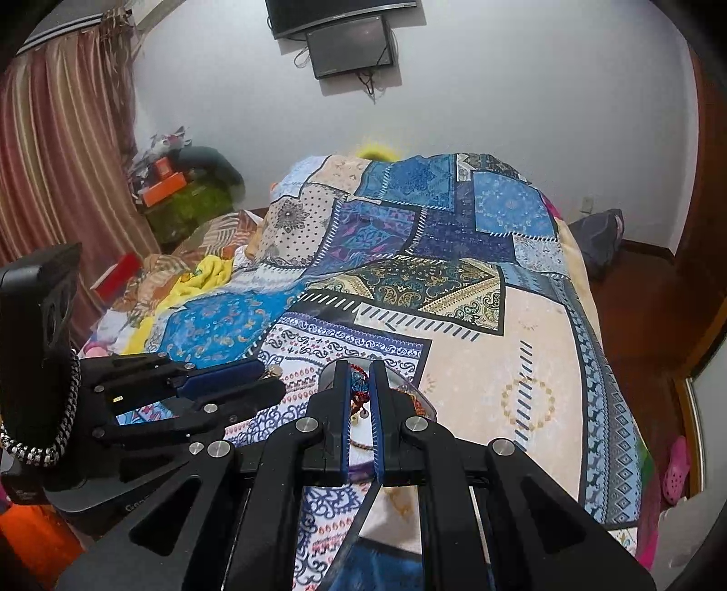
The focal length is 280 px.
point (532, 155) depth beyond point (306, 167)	312 mm
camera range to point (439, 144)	1200 mm
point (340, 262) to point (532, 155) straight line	1265 mm
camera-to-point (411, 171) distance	689 mm
